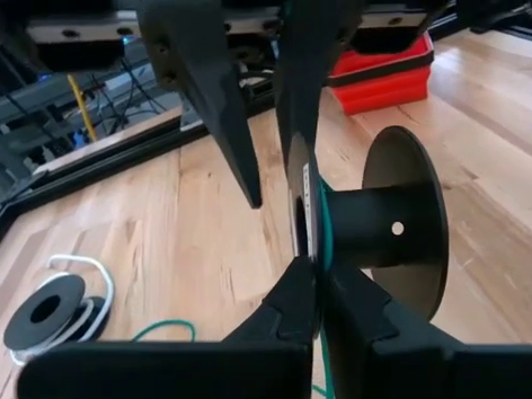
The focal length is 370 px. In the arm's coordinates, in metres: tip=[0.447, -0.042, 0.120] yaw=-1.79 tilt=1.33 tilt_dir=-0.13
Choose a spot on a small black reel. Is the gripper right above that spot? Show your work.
Small black reel: at (389, 223)
Going straight down, the gripper lands at: (319, 270)
Error right in the picture ~ 0.024 m
Error up in the picture ~ 0.012 m
Picture right, in the arm's axes = (cos(yaw), sin(yaw)) = (cos(-1.79), sin(-1.79)) = (-0.217, -0.976)
Picture up, in the arm's axes = (-sin(yaw), cos(yaw)) = (0.976, -0.217)
Move = error right * picture right + error up * picture up = 0.024 * (-0.217, -0.976) + 0.012 * (0.976, -0.217) = (0.007, -0.026) m
New position = tip + move = (0.447, -0.042) + (0.007, -0.026) = (0.454, -0.068) m
Length of the move = sqrt(0.007**2 + (-0.026)**2) = 0.027 m
Lined up (within 0.02 m)? 0.027 >= 0.02, so no
